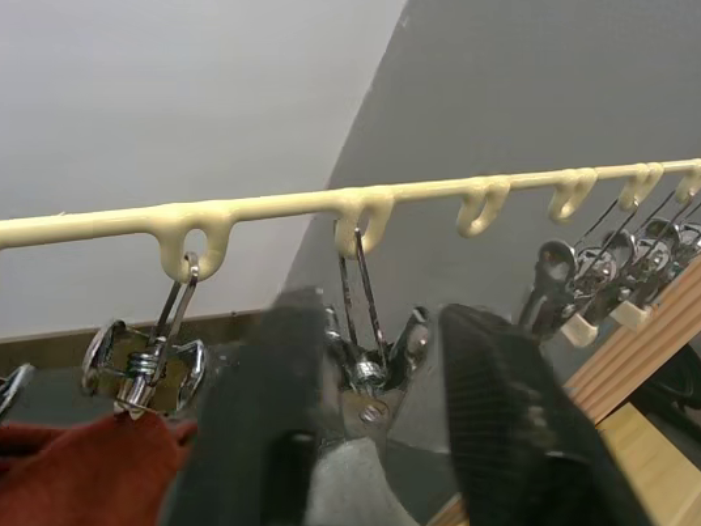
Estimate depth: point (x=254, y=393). ~7.3cm
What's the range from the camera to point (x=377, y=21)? ~86.9cm
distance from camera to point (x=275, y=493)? ~6.1cm
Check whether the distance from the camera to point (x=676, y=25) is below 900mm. Yes
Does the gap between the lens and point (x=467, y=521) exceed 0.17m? No
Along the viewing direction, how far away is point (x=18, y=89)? ~62.5cm
